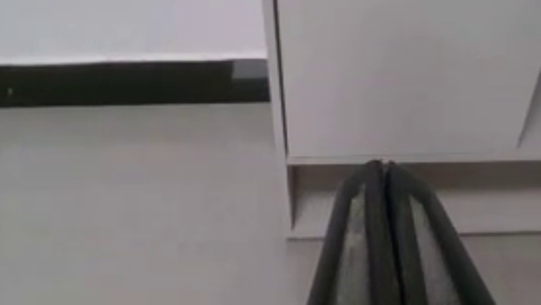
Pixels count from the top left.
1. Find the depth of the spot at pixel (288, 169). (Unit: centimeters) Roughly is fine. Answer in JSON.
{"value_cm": 56}
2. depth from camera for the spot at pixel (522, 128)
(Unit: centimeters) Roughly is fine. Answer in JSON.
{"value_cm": 52}
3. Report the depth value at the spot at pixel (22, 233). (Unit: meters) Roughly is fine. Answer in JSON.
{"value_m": 0.66}
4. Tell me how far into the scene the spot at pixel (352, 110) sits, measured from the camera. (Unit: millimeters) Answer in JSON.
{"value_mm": 510}
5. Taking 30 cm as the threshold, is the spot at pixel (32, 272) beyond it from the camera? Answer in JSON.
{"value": true}
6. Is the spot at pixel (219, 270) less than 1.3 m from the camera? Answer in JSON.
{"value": true}
